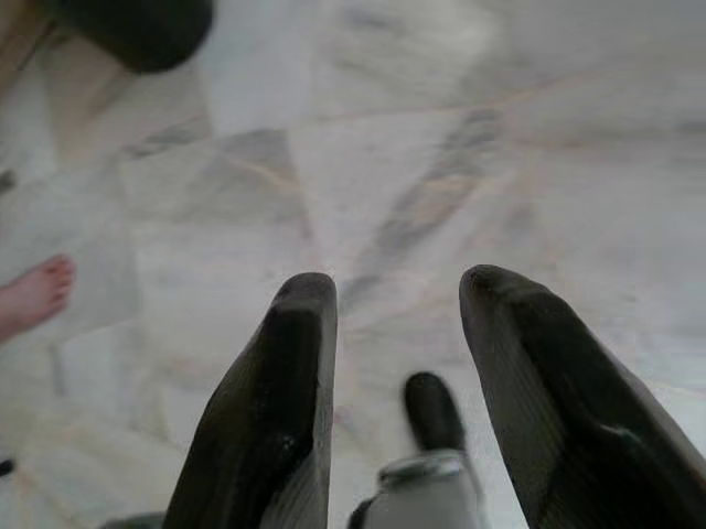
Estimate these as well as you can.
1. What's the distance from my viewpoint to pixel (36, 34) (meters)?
The depth is 0.901m.
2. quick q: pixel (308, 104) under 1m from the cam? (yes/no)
yes
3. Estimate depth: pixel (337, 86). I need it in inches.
Approximately 31.0in.
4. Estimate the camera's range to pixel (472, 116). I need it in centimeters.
Approximately 72.2cm.
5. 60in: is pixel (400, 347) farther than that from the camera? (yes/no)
no
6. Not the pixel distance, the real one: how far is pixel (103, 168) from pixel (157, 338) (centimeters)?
I get 35.1cm.
